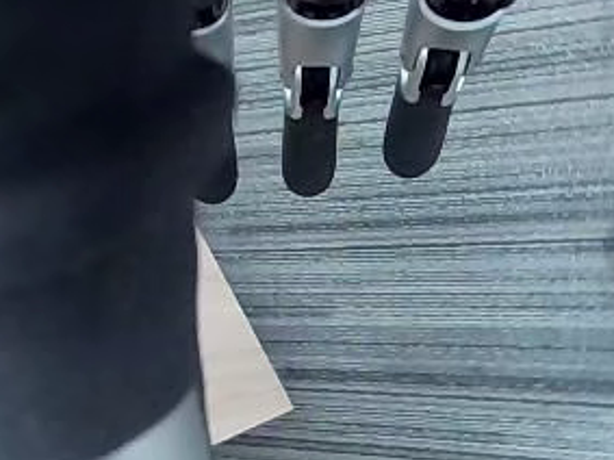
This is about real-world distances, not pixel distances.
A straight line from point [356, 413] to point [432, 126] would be 18.8 inches long.
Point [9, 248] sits 1.7 inches from the camera.
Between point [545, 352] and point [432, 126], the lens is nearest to point [432, 126].
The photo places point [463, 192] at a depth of 24.4 inches.
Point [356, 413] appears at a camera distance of 24.3 inches.
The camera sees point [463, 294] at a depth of 24.0 inches.
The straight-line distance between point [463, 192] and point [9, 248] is 23.6 inches.
